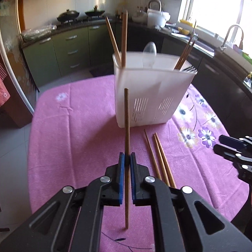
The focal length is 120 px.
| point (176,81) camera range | 17.9 cm. |
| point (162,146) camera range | 26.3 cm. |
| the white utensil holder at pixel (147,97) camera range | 20.4 cm. |
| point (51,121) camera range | 28.1 cm. |
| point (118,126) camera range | 27.8 cm. |
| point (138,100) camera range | 20.9 cm. |
